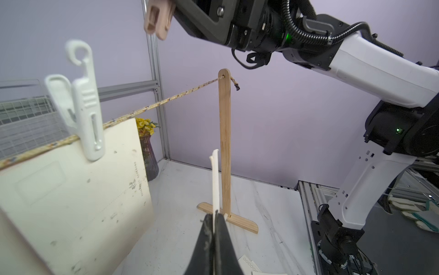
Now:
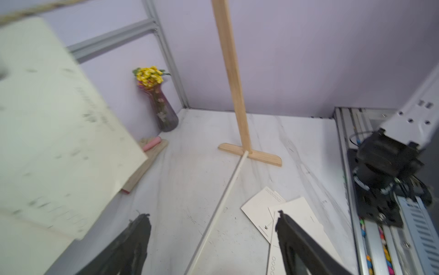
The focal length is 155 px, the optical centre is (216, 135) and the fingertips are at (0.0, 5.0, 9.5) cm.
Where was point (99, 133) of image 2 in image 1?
[133, 198]
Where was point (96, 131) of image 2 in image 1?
[131, 196]
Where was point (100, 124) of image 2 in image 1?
[136, 190]
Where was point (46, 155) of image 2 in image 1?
[96, 218]
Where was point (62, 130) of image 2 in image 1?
[113, 196]
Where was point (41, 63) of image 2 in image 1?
[122, 147]
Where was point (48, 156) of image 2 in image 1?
[97, 220]
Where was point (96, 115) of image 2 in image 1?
[136, 183]
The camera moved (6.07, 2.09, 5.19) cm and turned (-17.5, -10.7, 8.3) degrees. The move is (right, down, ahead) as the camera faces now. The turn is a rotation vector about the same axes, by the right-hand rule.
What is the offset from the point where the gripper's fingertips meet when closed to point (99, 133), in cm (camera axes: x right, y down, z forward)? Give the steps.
Same point in image 1: (133, 198)
Lens distortion: small
With the camera's turn undone = (133, 198) rotated by (17.5, 10.7, -8.3) degrees = (177, 153)
Shift in x = 177 - 99 = 78 px
Pixels from centre = 177 - 216 = -39 px
Depth = (focal length * move right - pixels from centre * move ahead) / shift = (155 * 6.07 - (-39) * 5.19) / 78 = (940.85 - (-202.41)) / 78 = 1143.26 / 78 = 14.7 cm
Right of the camera = (x - centre x) * depth / focal length = (99 - 216) * 14.7 / 155 = -11.1 cm
Down from the camera = (y - centre y) * depth / focal length = (133 - 135) * 14.7 / 155 = -0.2 cm
Offset = (right, down, depth) - fingertips = (-11.1, -0.2, 14.7) - (0.0, 5.0, 9.5) = (-11.1, -5.2, 5.2) cm
Would closing now pinch that exact spot? no
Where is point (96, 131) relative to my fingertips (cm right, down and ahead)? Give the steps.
Same point in image 1: (131, 196)
Lens distortion: small
With the camera's turn undone = (131, 196) rotated by (17.5, 10.7, -8.3) degrees = (175, 151)
Shift in x = 175 - 96 = 79 px
Pixels from centre = 175 - 216 = -41 px
Depth = (focal length * move right - pixels from centre * move ahead) / shift = (155 * 6.07 - (-41) * 5.19) / 79 = (940.85 - (-212.79)) / 79 = 1153.64 / 79 = 14.6 cm
Right of the camera = (x - centre x) * depth / focal length = (96 - 216) * 14.6 / 155 = -11.3 cm
Down from the camera = (y - centre y) * depth / focal length = (131 - 135) * 14.6 / 155 = -0.4 cm
Offset = (right, down, depth) - fingertips = (-11.3, -0.4, 14.6) - (0.0, 5.0, 9.5) = (-11.3, -5.4, 5.1) cm
Would closing now pinch that exact spot? no
